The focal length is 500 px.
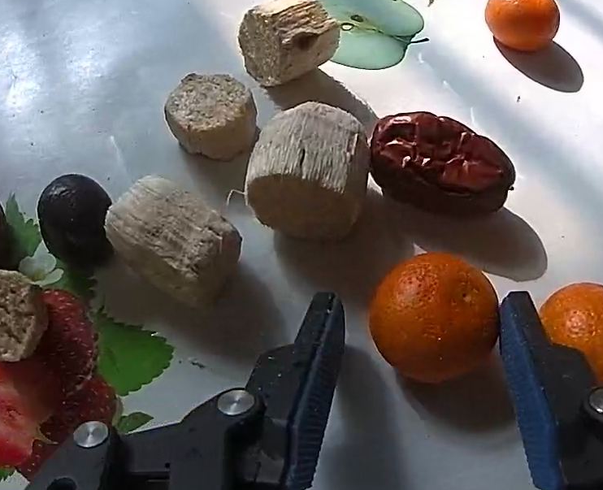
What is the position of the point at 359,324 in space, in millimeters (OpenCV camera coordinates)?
(15, 22, 136)

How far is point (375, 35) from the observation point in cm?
19.4

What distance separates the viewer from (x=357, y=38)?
19.2 cm

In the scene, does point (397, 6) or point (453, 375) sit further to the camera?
point (397, 6)

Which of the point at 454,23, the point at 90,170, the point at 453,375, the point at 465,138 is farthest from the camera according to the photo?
the point at 454,23

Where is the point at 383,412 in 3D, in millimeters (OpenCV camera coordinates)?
(19, 44, 125)

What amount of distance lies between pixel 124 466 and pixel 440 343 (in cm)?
7.3

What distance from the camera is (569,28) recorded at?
0.669 ft

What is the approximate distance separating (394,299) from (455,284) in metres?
0.015

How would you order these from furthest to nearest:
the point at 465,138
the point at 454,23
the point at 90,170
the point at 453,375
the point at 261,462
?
the point at 454,23 > the point at 90,170 > the point at 465,138 > the point at 453,375 > the point at 261,462

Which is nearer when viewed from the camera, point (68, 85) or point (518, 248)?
point (518, 248)

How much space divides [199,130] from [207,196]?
2.1cm

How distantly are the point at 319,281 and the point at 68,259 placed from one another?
0.073m

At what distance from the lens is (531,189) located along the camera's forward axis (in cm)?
15.7

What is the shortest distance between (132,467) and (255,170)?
7.8cm

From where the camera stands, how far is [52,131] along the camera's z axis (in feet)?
0.542

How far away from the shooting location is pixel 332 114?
0.446 ft

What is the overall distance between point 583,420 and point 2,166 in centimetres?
18.6

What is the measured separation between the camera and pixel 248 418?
8.3 cm

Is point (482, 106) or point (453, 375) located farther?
point (482, 106)

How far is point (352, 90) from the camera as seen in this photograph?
0.582ft

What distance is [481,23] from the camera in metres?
0.201

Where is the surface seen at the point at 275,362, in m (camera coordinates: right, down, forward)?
(-0.006, 0.024, 0.101)
